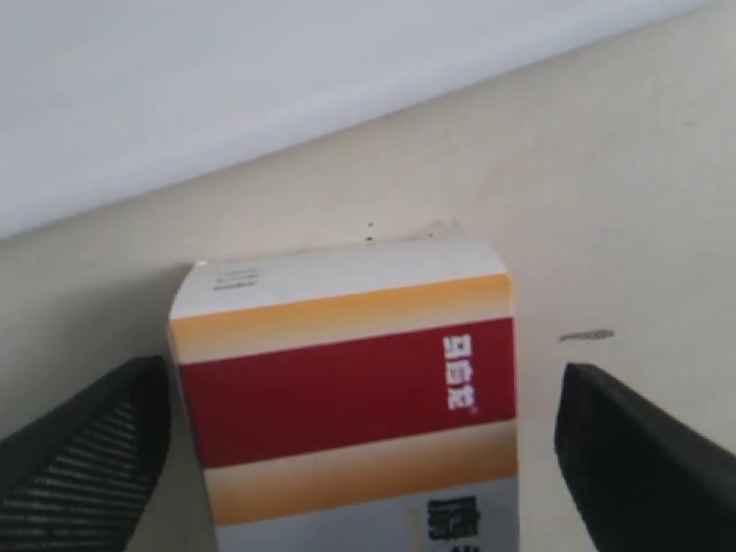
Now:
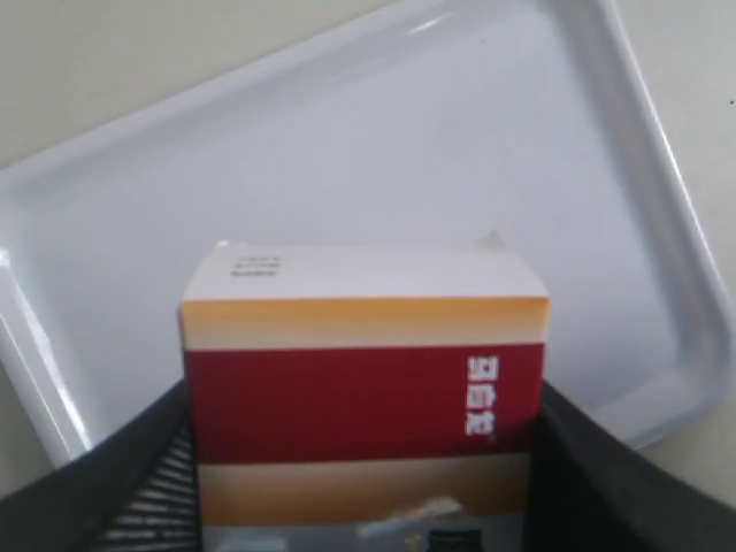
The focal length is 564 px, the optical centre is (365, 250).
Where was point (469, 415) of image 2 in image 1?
moved
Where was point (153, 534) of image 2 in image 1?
on the gripper
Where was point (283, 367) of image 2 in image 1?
moved
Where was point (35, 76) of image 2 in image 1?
out of view
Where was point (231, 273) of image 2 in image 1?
moved
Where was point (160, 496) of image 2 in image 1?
on the gripper
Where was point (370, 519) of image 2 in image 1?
moved
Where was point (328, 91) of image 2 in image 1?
out of view
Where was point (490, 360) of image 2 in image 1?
moved
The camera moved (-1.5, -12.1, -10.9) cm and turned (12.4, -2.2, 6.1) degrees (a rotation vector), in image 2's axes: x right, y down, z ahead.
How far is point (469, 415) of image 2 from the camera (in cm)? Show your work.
Same point in image 1: it moved, so can't triangulate
Estimated depth ≈ 9.3 cm
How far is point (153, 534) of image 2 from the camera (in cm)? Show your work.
Same point in image 1: it moves with the camera, so can't triangulate
Estimated depth ≈ 7.7 cm
